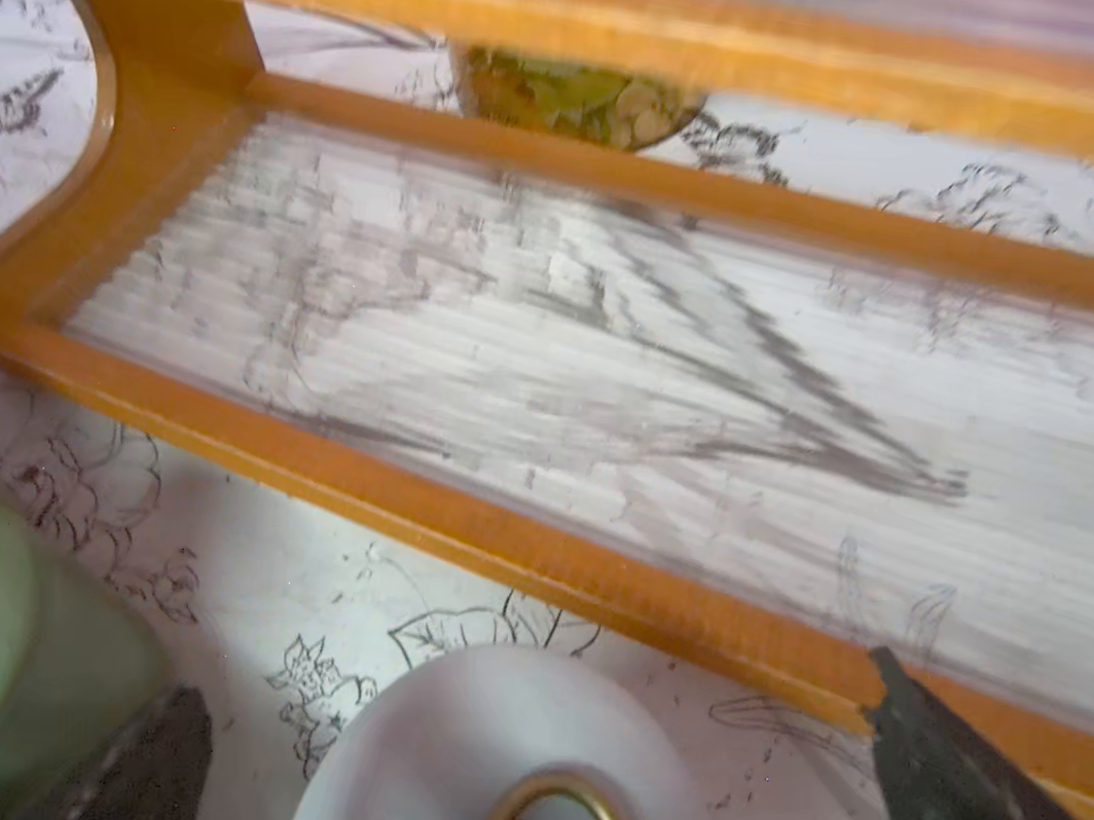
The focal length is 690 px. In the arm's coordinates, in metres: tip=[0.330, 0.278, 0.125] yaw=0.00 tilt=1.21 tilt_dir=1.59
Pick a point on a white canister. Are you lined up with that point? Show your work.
White canister: pixel (376, 793)
Where the gripper would land if lowered vertically: (545, 775)
Error right in the picture ≈ -0.029 m
Error up in the picture ≈ -0.002 m
Picture right, in the arm's axes = (cos(yaw), sin(yaw)) = (cos(0.00), sin(0.00)) = (1.000, 0.000)
Picture up, in the arm's axes = (-sin(yaw), cos(yaw)) = (0.000, 1.000)
Move = error right × picture right + error up × picture up = -0.029 × (1.000, 0.000) + (-0.002) × (0.000, 1.000) = (-0.029, -0.002) m
Goal = tip + move = (0.330, 0.278) + (-0.029, -0.002) = (0.301, 0.276) m
Length of the move = √((-0.029)² + (-0.002)²) = 0.029 m
Lined up (within 0.02 m)? 0.029 ≥ 0.02, so no
